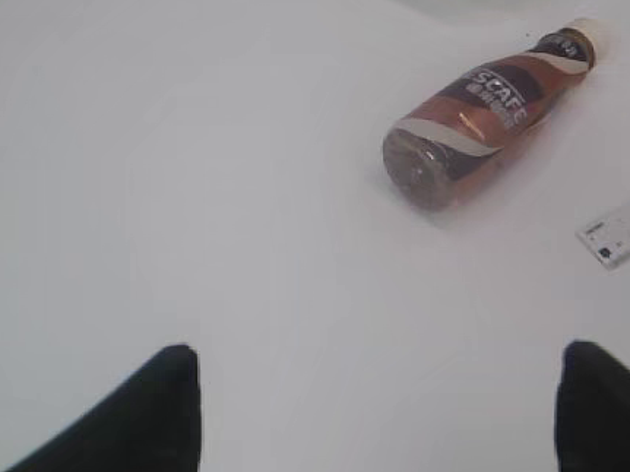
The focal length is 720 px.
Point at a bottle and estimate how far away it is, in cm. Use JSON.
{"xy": [462, 135], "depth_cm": 38.4}
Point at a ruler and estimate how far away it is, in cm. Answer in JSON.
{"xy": [629, 230], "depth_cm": 41.1}
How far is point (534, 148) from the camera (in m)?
0.45
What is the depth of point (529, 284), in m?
0.39
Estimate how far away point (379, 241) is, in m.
0.41
